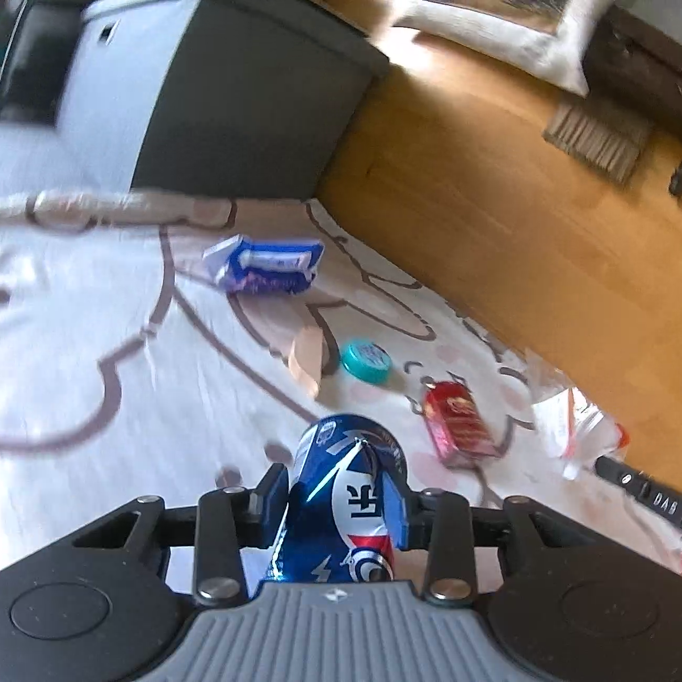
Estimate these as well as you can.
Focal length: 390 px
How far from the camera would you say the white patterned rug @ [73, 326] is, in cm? 24.8 cm.
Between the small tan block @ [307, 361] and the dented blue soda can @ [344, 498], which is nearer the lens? The dented blue soda can.
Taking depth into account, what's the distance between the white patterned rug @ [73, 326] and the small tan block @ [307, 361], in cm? 19.5 cm.
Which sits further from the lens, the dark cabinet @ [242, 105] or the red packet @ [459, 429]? The dark cabinet.
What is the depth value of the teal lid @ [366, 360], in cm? 36.5 cm.
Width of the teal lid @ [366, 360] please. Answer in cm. 5.1 cm.
